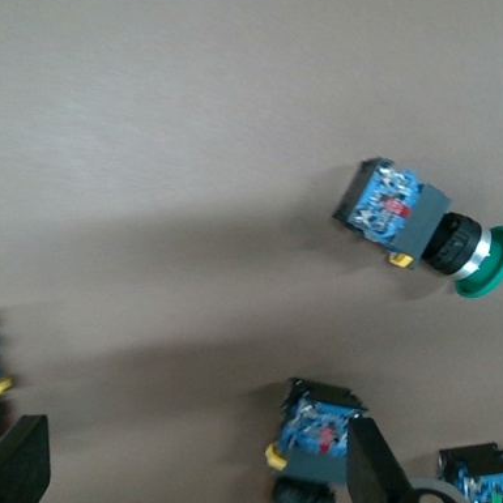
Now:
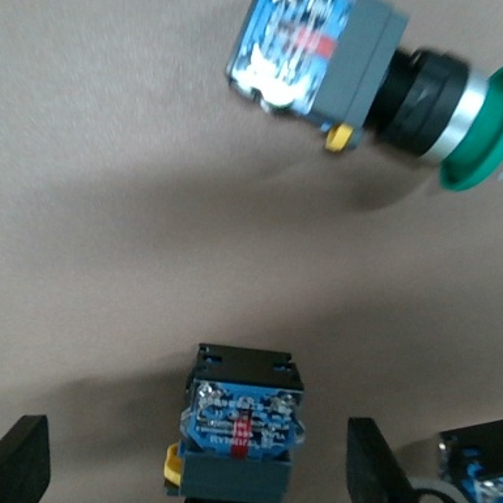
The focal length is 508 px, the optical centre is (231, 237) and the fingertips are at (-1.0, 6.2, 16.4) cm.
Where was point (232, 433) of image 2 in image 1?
[320, 437]
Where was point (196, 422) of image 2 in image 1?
[299, 428]
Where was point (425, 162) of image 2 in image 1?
[450, 278]
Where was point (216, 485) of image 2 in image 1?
[306, 470]
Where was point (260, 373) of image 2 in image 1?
[339, 398]
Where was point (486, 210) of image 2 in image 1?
[481, 308]
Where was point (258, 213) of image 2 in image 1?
[338, 295]
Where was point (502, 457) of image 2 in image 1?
[481, 466]
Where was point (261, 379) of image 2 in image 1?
[342, 402]
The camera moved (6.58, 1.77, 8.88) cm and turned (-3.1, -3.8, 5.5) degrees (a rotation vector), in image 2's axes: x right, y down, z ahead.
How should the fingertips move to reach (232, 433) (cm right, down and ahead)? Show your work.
Match in image 1: (320, 437)
Lens distortion: small
With the camera's turn undone = (320, 437) rotated by (3.1, 3.8, -5.5) degrees = (371, 398)
Shift in x = 371 − 232 = 139 px
Pixels from centre = 371 − 231 = 140 px
Depth = (focal length × move right − pixels from centre × move ahead) ÷ shift = (508 × 6.58 − 140 × 8.88) ÷ 139 = (3342.64 − 1243.2) ÷ 139 = 2099.44 ÷ 139 = 15.1 cm
Right of the camera = (x − centre x) × depth ÷ focal length = (232 − 231) × 15.1 ÷ 508 = 0.0 cm
Down from the camera = (y − centre y) × depth ÷ focal length = (433 − 237) × 15.1 ÷ 508 = 5.8 cm
From the fingertips = (right, down, depth) − fingertips = (0.0, 5.8, 15.1) − (-1.0, 6.2, 16.4) = (1.0, -0.4, -1.3) cm
Is that point where the fingertips would close? yes
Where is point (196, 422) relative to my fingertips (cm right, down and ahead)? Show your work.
Match in image 1: (299, 428)
Lens distortion: small
With the camera's turn undone = (299, 428) rotated by (3.1, 3.8, -5.5) degrees = (349, 390)
Shift in x = 349 − 196 = 153 px
Pixels from centre = 349 − 231 = 118 px
Depth = (focal length × move right − pixels from centre × move ahead) ÷ shift = (508 × 6.58 − 118 × 8.88) ÷ 153 = (3342.64 − 1047.84) ÷ 153 = 2294.8 ÷ 153 = 15.0 cm
Right of the camera = (x − centre x) × depth ÷ focal length = (196 − 231) × 15.0 ÷ 508 = -1.0 cm
Down from the camera = (y − centre y) × depth ÷ focal length = (422 − 237) × 15.0 ÷ 508 = 5.5 cm
From the fingertips = (right, down, depth) − fingertips = (-1.0, 5.5, 15.0) − (-1.0, 6.2, 16.4) = (0.0, -0.7, -1.4) cm
Is that point where the fingertips would close? yes
